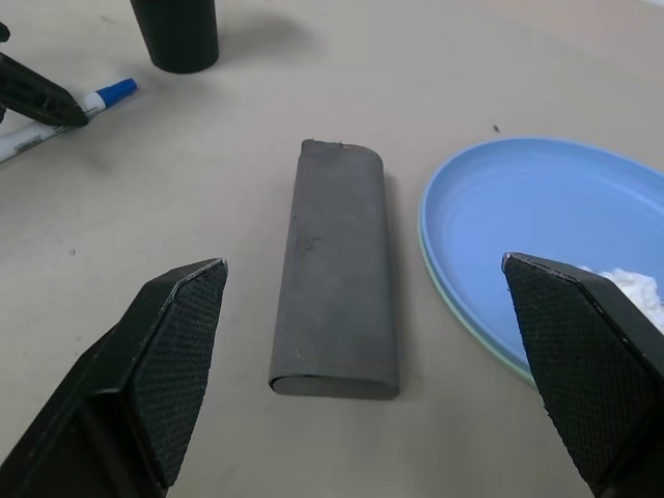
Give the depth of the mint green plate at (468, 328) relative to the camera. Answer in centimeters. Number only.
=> 21.4
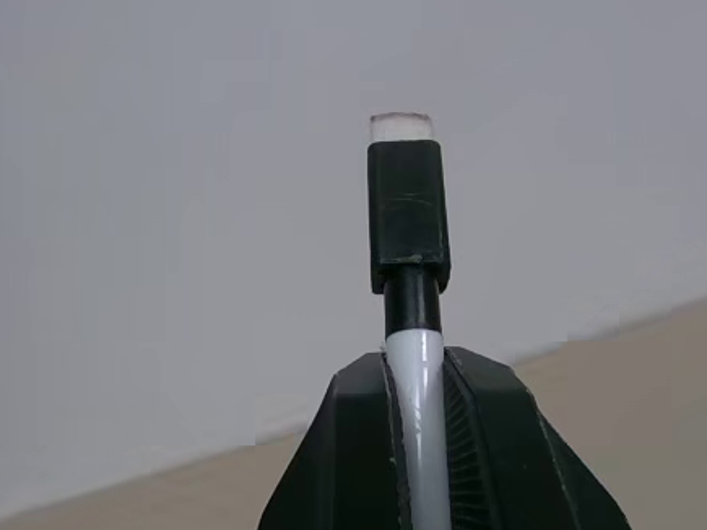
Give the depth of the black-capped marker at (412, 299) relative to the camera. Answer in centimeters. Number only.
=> 10.1
